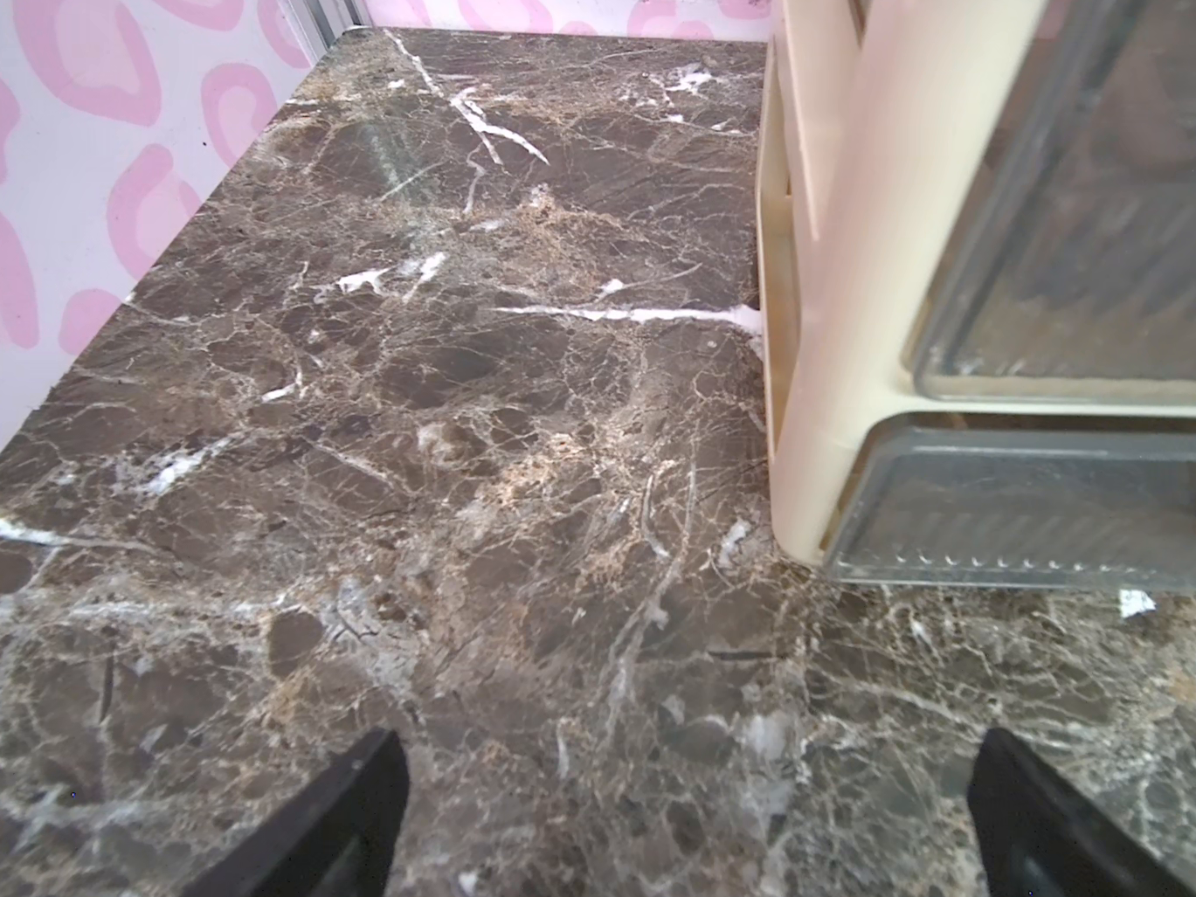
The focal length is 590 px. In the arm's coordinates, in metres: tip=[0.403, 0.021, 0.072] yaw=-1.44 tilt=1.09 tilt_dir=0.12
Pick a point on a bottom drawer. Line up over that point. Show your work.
Bottom drawer: pixel (1043, 510)
Where the gripper would land: (678, 798)
Error right in the image ≈ 0.075 m
Error up in the image ≈ 0.043 m
Image right, in the arm's axes = (cos(yaw), sin(yaw)) = (cos(-1.44), sin(-1.44)) = (0.130, -0.991)
Image up, in the arm's axes = (-sin(yaw), cos(yaw)) = (0.991, 0.130)
Move = error right * image right + error up * image up = 0.075 * (0.130, -0.991) + 0.043 * (0.991, 0.130) = (0.052, -0.069) m
New position = tip + move = (0.403, 0.021) + (0.052, -0.069) = (0.455, -0.048) m
Distance to move = sqrt(0.052^2 + (-0.069)^2) = 0.086 m
Lined up already (within 0.02 m)? 0.086 >= 0.02, so no
